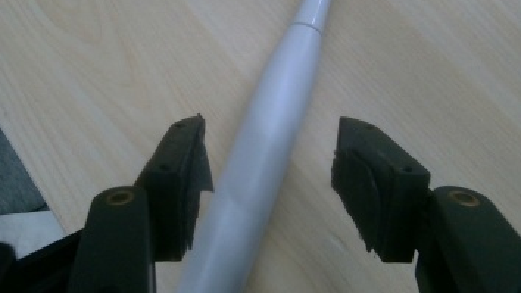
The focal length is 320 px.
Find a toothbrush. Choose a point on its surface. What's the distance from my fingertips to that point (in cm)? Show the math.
Where the fingertips would meet: at (266, 137), depth ≈ 11.2 cm
Toothbrush: at (231, 228), depth ≈ 13.2 cm
Ahead = object depth − fingertip depth = 13.2 − 11.2 = 2.0 cm
Right of the fingertips ≈ -1.3 cm
Down from the fingertips ≈ 3.9 cm
Straight-line distance = √(ahead² + right² + down²) = √(2.0² + (-1.3)² + 3.9²) = 4.6 cm
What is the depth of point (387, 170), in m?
0.073
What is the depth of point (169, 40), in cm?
16.5
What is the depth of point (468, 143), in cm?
14.8
